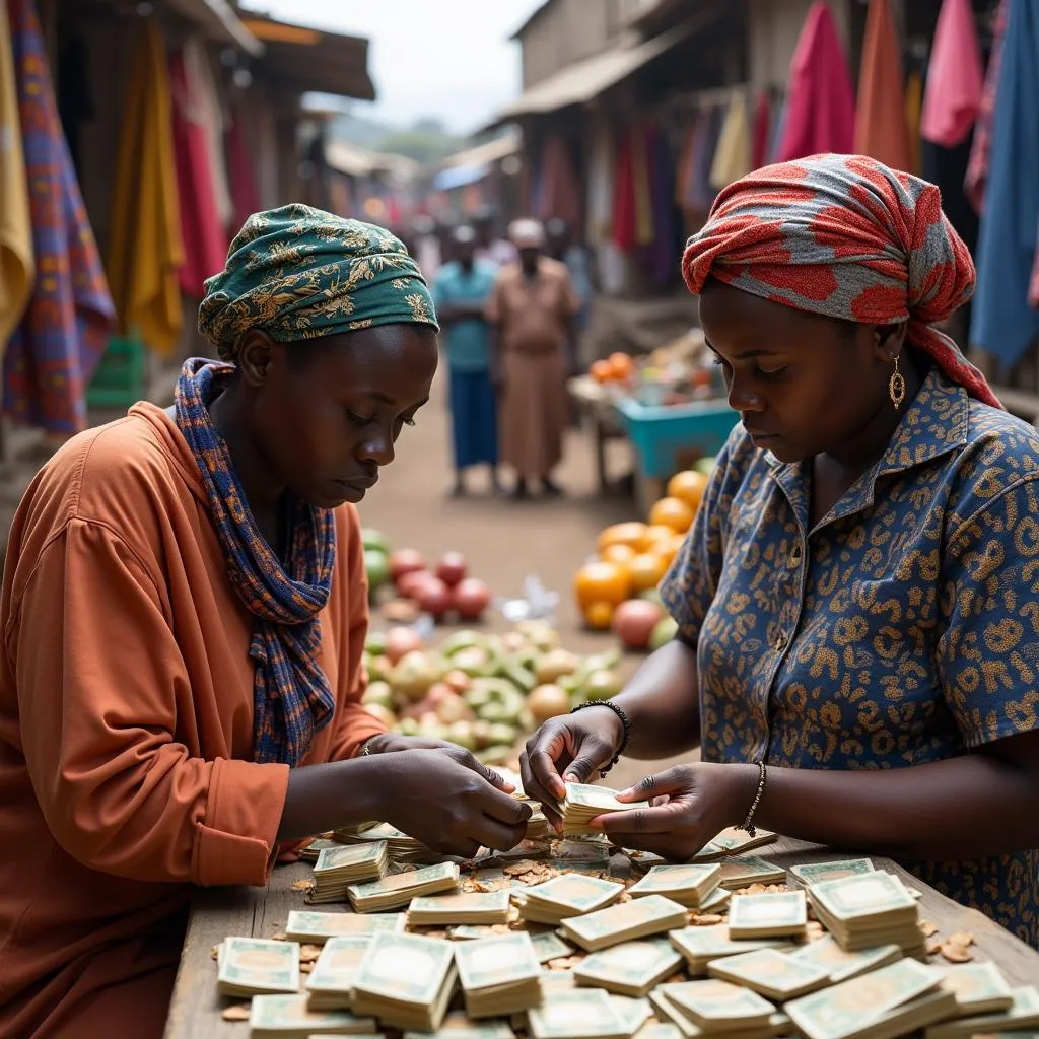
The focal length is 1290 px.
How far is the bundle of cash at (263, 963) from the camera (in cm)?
172.5
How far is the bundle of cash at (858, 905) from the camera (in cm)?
170.8
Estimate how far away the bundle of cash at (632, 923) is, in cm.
180.9
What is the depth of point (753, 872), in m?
1.99
